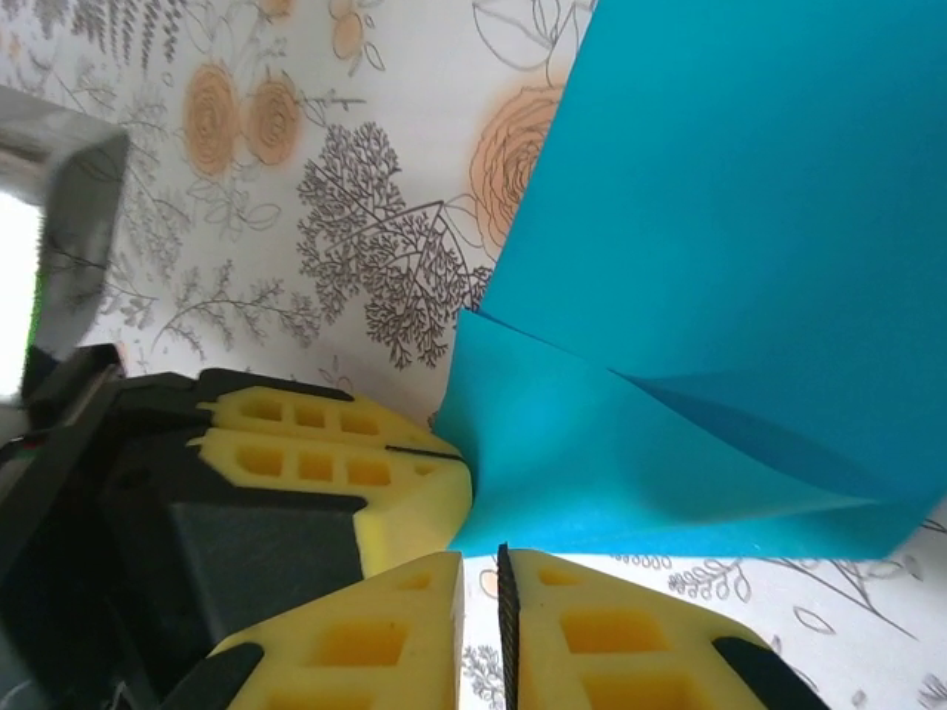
- How long is the peach rose near (511, 139)? Measure in cm.
- 3.3 cm
- Ranking the creased teal-blue paper sheet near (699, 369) and the peach rose near (511, 139) by distance from the camera, which comes out farther?
- the peach rose
